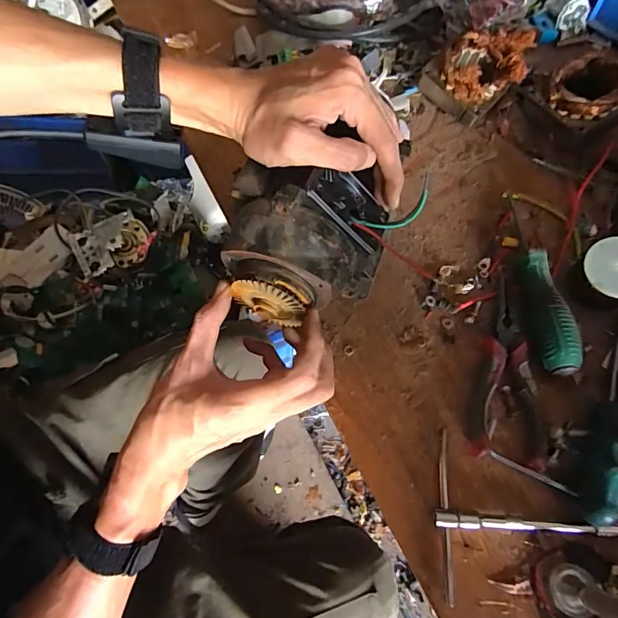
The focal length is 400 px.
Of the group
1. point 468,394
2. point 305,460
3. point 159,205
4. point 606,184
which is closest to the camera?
point 468,394

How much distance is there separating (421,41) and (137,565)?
621mm

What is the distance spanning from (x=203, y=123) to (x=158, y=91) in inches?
1.41

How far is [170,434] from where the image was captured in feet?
0.900

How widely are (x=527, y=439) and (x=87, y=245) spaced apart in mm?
669

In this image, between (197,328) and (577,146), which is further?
(577,146)

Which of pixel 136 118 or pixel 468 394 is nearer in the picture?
pixel 136 118

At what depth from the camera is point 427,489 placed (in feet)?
0.943

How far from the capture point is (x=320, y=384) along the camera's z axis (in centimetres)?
29.5

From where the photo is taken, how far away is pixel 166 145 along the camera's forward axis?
0.322 m

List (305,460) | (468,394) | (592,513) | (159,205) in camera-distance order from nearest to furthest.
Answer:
(592,513), (468,394), (159,205), (305,460)

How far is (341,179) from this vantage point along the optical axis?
0.963 ft

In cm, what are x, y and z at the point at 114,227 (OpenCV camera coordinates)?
(-32.2, -13.5, 67.9)

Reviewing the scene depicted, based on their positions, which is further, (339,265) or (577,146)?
(577,146)

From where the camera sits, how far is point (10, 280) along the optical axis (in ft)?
1.990

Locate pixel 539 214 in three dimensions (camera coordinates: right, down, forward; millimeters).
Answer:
(229, -93, 397)

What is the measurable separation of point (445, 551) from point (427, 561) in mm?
14

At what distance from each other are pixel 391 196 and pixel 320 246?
0.077 m

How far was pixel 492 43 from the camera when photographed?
1.427 ft

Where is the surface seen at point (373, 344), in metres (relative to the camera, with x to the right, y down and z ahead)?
(0.055, 0.031, 0.344)

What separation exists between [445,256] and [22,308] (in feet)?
1.935

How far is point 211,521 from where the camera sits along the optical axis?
2.930 ft

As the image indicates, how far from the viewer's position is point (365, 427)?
12.41 inches
